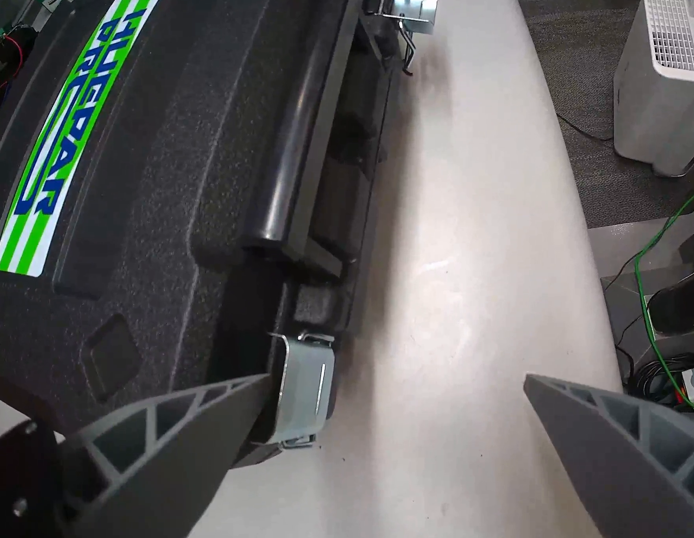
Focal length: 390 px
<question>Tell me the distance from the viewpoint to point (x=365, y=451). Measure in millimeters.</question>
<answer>Its depth is about 188 mm.</answer>
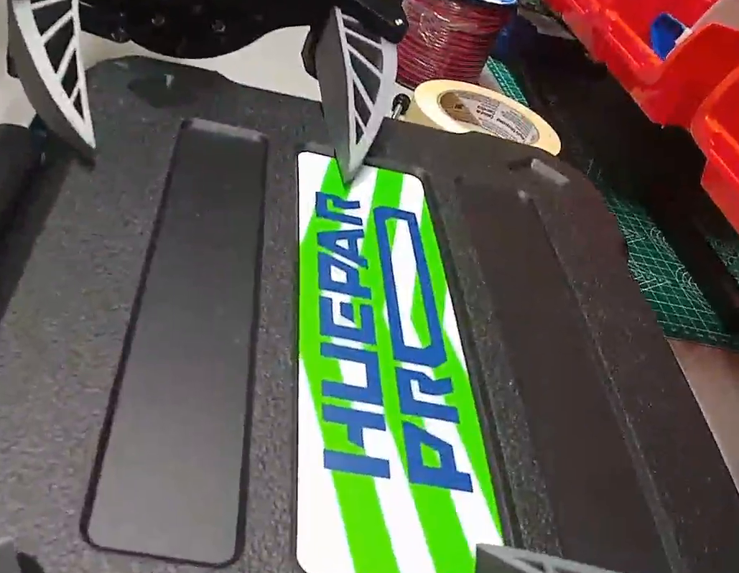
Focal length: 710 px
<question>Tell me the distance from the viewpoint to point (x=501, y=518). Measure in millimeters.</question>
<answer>Its depth is about 144 mm.</answer>
